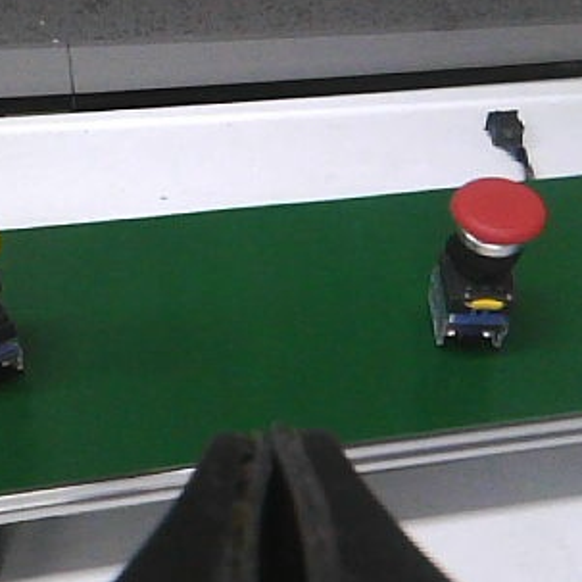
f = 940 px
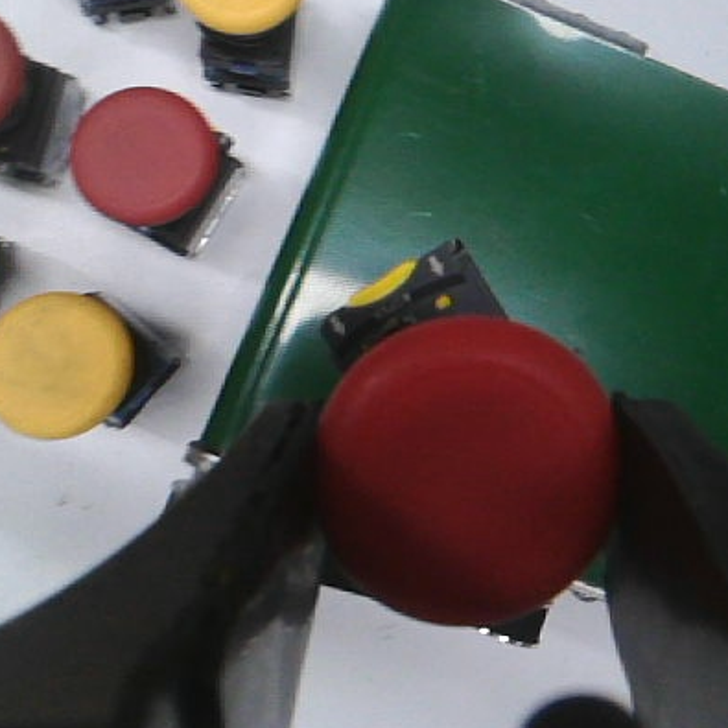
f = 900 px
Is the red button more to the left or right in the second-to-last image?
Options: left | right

right

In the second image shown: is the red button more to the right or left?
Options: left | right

left

